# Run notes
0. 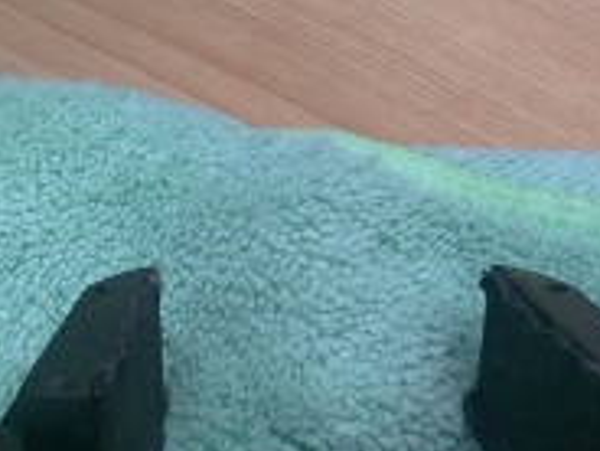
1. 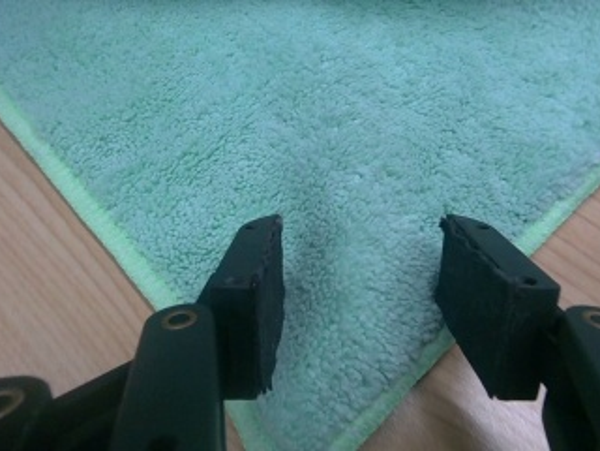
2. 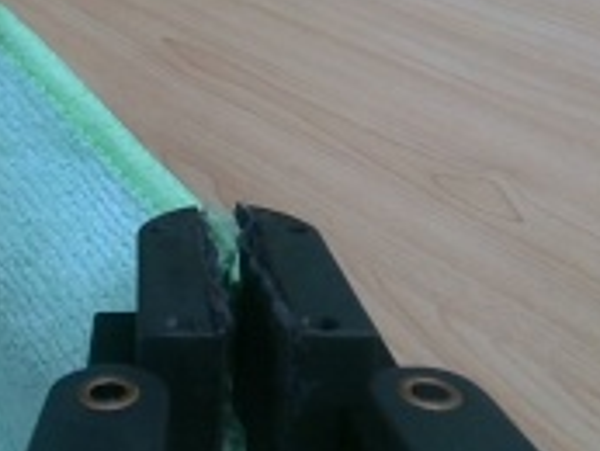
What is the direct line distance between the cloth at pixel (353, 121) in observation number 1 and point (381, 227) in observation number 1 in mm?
Best guess: 40 mm.

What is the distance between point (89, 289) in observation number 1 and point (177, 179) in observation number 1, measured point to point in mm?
Close to 39 mm.

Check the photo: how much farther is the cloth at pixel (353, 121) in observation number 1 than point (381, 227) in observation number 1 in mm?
22 mm behind.

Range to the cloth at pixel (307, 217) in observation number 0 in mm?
Roughly 110 mm from the viewpoint.

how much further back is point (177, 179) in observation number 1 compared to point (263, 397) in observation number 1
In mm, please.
My estimate is 30 mm.

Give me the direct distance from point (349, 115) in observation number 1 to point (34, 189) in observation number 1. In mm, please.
Around 102 mm, point to point.

